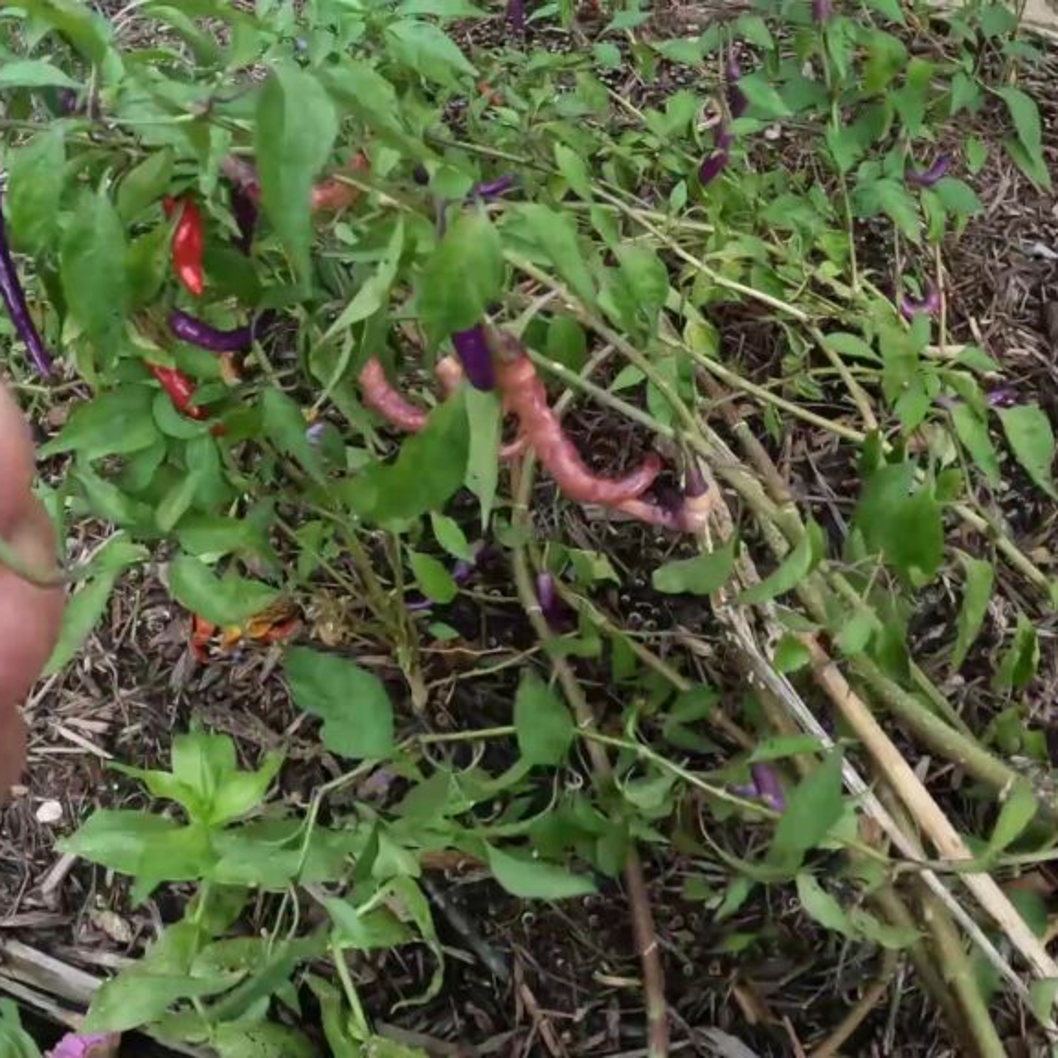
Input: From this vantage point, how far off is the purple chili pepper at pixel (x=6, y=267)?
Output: 81.3 cm
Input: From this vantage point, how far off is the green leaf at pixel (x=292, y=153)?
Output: 59.5 cm
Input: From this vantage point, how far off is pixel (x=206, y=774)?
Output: 77.0 cm
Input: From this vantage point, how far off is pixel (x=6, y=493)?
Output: 62.3 cm
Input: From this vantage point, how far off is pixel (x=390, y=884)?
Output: 77.9 cm
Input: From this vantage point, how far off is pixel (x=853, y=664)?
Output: 92.1 cm
